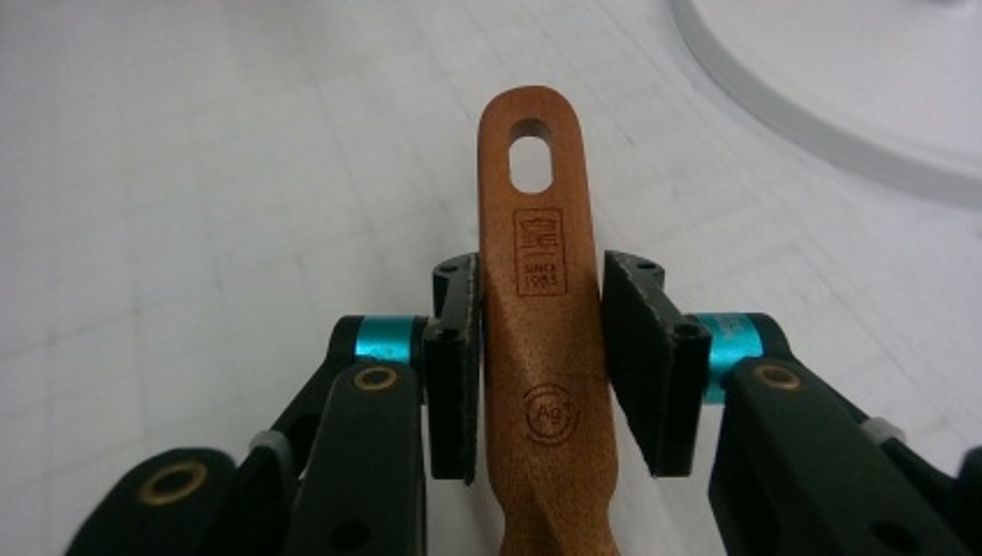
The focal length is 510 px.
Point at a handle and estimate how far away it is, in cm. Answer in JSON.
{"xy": [550, 422], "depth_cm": 8.2}
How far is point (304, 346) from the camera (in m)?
0.14
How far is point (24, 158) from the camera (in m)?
0.18
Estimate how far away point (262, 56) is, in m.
0.20
